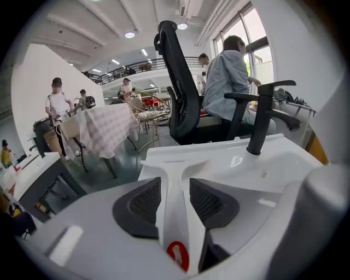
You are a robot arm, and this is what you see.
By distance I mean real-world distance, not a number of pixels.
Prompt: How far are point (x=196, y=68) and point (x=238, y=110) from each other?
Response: 616.5 cm

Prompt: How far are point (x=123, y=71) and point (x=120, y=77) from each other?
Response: 43.4 cm

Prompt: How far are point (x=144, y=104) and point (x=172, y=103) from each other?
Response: 144.7 cm

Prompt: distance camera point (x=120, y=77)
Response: 453.0 cm

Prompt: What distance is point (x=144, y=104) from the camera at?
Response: 167.1 cm

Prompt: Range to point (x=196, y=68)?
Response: 438.7 cm

